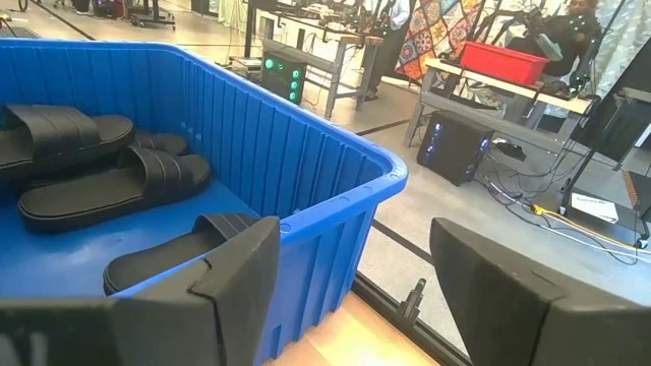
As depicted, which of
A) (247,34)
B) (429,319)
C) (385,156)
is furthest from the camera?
(247,34)

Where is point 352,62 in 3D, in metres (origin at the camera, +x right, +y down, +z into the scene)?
(0.344, -1.429, 3.936)

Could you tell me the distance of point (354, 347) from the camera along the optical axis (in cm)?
38.3

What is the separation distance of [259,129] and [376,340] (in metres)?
0.326

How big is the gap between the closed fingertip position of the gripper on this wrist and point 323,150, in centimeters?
30.6

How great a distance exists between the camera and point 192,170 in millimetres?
568

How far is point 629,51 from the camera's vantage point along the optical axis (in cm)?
394.5

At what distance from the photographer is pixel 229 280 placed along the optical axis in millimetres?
67

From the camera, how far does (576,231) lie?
2.520 m

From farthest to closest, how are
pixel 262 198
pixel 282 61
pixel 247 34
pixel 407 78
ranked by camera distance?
1. pixel 407 78
2. pixel 247 34
3. pixel 282 61
4. pixel 262 198

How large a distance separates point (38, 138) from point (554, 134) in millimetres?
3094

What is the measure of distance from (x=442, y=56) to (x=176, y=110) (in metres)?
2.919

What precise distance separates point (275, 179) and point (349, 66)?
12.335 feet

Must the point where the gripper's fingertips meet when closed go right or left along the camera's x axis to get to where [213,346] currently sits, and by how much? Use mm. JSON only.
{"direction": "left", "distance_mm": 31}

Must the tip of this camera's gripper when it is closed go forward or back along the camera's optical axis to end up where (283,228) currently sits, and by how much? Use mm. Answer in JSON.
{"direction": "forward", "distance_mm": 115}

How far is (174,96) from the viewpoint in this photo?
0.616 m

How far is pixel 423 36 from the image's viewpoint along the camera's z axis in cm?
539.9

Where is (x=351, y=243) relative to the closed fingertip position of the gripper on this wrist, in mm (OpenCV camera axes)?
(19, 47, 242)

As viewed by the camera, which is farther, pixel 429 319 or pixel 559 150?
pixel 559 150

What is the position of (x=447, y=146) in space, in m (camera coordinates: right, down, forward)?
(1.051, -0.297, 2.800)

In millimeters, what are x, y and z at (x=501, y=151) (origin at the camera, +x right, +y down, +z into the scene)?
(1547, -258, 2838)

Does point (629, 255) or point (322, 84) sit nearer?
point (629, 255)

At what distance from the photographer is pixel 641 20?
3.827m

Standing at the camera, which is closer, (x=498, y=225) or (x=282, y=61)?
(x=498, y=225)

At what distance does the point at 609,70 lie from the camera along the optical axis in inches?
160.73

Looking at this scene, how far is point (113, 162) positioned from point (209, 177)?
5.90 inches

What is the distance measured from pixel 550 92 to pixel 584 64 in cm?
44.2
